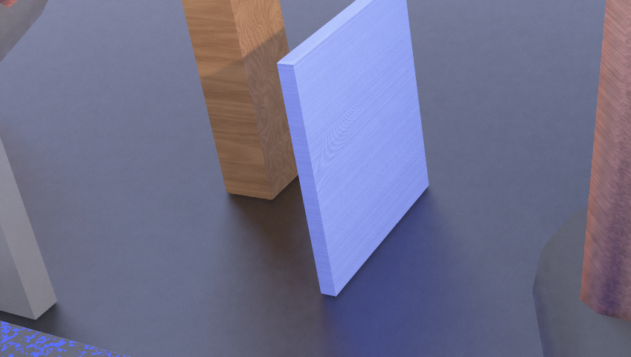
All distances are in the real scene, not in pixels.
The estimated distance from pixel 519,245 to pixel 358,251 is 33 cm.
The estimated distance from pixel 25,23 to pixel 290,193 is 209 cm.
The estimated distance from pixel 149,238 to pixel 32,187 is 50 cm.
